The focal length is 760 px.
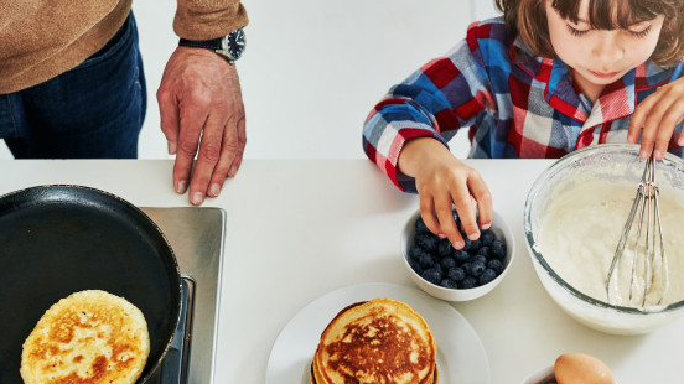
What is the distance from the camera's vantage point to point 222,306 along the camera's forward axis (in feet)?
3.65

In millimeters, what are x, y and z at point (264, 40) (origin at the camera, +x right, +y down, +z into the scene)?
(-275, -537, 2706)

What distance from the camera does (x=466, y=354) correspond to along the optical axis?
1.02 metres

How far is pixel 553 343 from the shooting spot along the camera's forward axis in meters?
1.06

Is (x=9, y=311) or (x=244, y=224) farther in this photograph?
(x=244, y=224)

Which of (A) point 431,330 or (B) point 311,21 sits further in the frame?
(B) point 311,21

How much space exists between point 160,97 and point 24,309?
1.65 feet

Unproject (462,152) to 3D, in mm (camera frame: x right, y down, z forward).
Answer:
(377, -122, 2411)

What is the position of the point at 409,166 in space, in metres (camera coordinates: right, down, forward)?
(0.11, -0.04, 1.20)

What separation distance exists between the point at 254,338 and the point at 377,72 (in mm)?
1669

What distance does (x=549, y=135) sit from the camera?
4.64 ft

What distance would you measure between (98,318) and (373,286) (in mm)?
386

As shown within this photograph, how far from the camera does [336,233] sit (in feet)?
3.90

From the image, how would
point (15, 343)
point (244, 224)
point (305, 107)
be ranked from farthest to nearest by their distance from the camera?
point (305, 107)
point (244, 224)
point (15, 343)

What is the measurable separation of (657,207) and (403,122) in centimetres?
42

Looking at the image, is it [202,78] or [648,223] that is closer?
[648,223]

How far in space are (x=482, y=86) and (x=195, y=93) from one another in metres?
0.52

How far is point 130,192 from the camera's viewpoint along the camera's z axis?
1.25m

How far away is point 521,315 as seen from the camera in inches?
43.0

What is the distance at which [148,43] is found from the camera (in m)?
2.74

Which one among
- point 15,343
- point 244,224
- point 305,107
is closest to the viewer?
point 15,343

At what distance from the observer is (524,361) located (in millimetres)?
1047

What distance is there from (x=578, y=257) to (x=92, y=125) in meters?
1.02
